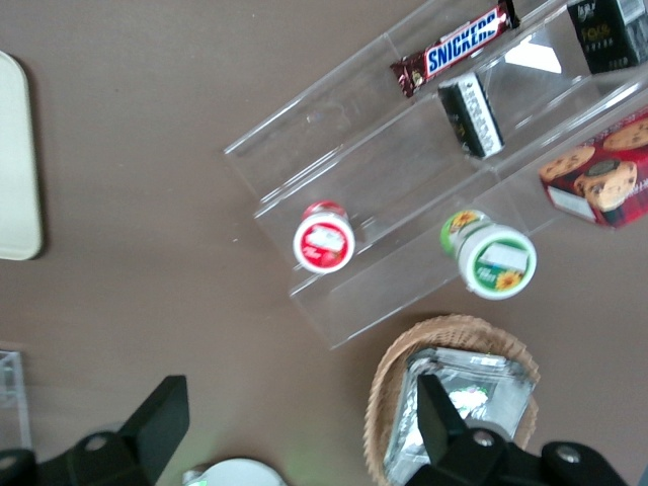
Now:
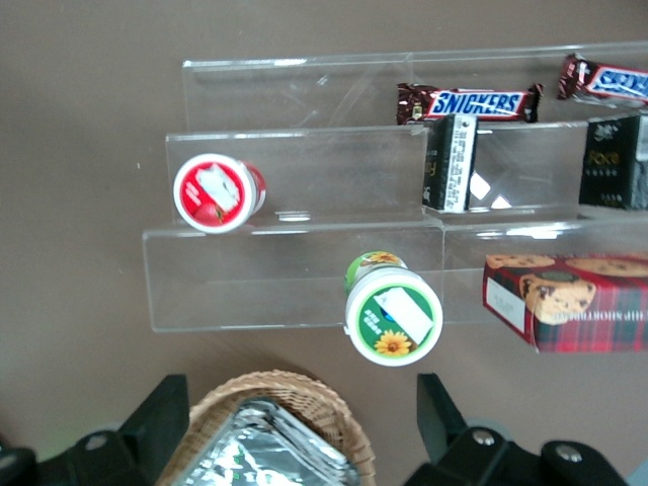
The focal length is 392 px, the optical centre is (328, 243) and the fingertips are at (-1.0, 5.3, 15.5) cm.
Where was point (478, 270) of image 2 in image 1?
[537, 183]
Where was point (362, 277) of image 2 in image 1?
[461, 248]
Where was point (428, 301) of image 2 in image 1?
[517, 240]
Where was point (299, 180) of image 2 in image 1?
[363, 190]
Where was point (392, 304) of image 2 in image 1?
[494, 256]
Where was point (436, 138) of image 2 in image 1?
[451, 105]
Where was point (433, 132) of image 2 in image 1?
[445, 99]
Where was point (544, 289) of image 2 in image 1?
[596, 187]
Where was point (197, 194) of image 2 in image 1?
[315, 251]
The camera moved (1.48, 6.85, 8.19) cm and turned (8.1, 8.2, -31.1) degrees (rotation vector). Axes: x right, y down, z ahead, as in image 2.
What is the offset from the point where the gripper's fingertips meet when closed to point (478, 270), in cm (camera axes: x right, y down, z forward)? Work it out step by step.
Same point in image 1: (537, 183)
Lens distortion: small
With the camera's turn undone = (537, 183) rotated by (-8.1, -8.2, 31.1) degrees = (460, 334)
Shift in y = 334 - 270 = 64 px
Pixels from centre = 334 - 243 = 91 px
Depth = (focal length * move down - pixels from centre * move ahead) / shift = (392 * 6.85 - 91 * 8.19) / 64 = (2685.2 - 745.29) / 64 = 1939.91 / 64 = 30.3 cm
Right of the camera = (x - centre x) * depth / focal length = (478 - 328) * 30.3 / 392 = 11.6 cm
Down from the camera = (y - centre y) * depth / focal length = (270 - 243) * 30.3 / 392 = 2.1 cm
From the fingertips = (right, down, depth) - fingertips = (11.6, 2.1, 30.3) - (-1.0, 5.3, 15.5) = (12.6, -3.2, 14.8) cm
Would the fingertips close on that exact spot? no
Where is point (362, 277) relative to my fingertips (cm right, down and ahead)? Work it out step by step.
Same point in image 1: (461, 248)
Lens distortion: small
With the camera's turn undone = (461, 248) rotated by (-8.1, -8.2, 31.1) degrees = (370, 353)
Shift in y = 353 - 277 = 76 px
Pixels from centre = 353 - 243 = 110 px
Depth = (focal length * move down - pixels from centre * move ahead) / shift = (392 * 6.85 - 110 * 8.19) / 76 = (2685.2 - 900.9) / 76 = 1784.3 / 76 = 23.5 cm
Right of the camera = (x - centre x) * depth / focal length = (362 - 328) * 23.5 / 392 = 2.0 cm
Down from the camera = (y - centre y) * depth / focal length = (277 - 243) * 23.5 / 392 = 2.0 cm
From the fingertips = (right, down, depth) - fingertips = (2.0, 2.0, 23.5) - (-1.0, 5.3, 15.5) = (3.0, -3.3, 8.0) cm
Would the fingertips close on that exact spot? no
